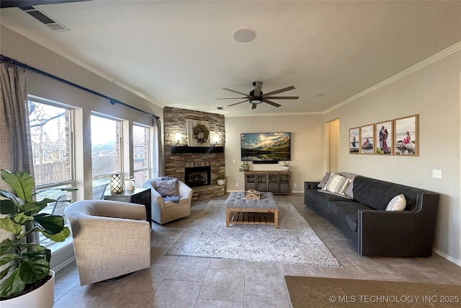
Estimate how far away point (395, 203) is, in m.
2.609
